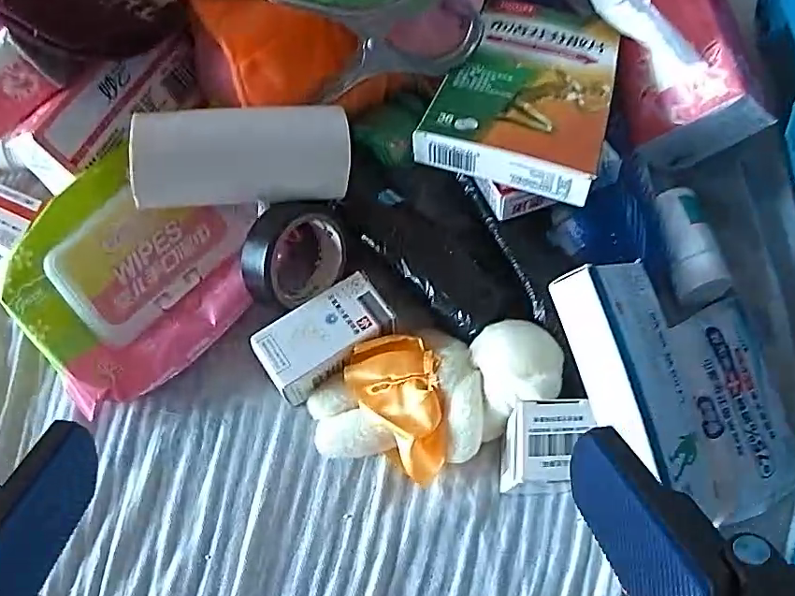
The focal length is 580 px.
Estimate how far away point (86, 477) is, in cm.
10.3
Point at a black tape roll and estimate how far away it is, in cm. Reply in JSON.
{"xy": [296, 248], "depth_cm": 27.7}
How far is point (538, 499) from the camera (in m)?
0.229
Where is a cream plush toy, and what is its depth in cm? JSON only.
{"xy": [514, 362], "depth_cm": 22.5}
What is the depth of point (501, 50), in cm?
28.6
